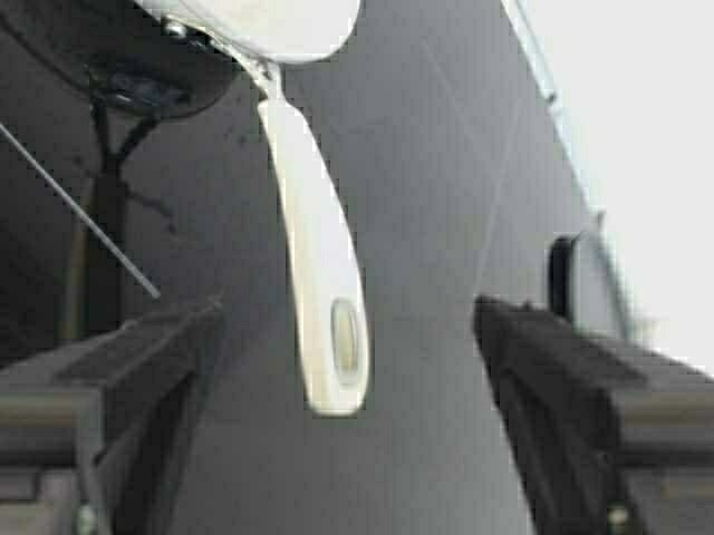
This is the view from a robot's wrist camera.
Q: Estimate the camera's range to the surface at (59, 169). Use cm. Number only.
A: 23.2
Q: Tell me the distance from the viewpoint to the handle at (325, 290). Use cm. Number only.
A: 25.2
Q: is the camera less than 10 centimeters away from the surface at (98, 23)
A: nope
